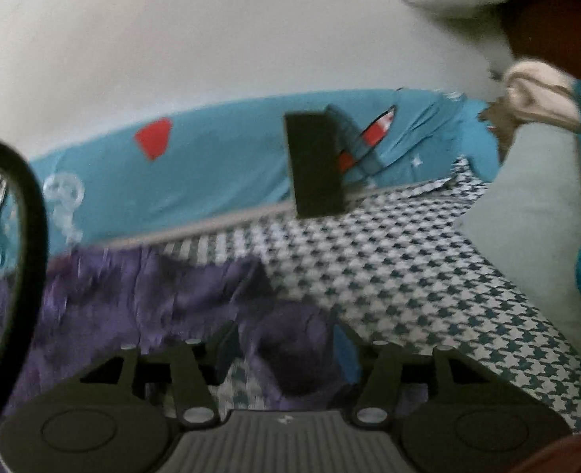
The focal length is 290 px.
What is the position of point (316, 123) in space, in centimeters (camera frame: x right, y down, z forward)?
(4.1, -17.6, 43.3)

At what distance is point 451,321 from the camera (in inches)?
9.96

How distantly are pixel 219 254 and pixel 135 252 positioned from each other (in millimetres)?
114

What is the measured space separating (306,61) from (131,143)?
33.1 centimetres

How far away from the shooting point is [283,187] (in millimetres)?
455

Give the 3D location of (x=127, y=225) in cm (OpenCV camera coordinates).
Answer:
(-25.6, -2.1, 41.7)

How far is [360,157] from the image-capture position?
47.0 centimetres

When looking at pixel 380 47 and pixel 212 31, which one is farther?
pixel 380 47

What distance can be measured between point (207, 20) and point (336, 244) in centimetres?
43.9

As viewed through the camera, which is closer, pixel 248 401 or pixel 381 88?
pixel 248 401

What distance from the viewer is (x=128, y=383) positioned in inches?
2.42

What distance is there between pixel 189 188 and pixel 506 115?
1.695 feet

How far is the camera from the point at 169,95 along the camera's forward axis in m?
0.449

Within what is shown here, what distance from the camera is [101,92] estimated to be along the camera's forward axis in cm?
40.8

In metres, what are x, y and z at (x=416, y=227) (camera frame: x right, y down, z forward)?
(0.177, -0.015, 0.389)

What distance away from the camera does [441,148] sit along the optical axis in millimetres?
491

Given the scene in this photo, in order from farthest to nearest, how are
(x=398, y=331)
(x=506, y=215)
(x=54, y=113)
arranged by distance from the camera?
1. (x=54, y=113)
2. (x=506, y=215)
3. (x=398, y=331)

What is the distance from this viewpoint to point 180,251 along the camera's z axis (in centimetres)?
38.9

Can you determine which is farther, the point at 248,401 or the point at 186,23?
the point at 186,23

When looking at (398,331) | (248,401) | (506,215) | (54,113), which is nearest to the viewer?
(248,401)

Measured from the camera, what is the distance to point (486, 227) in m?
0.325

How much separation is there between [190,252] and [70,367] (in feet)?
0.720

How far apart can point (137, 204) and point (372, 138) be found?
1.295 ft
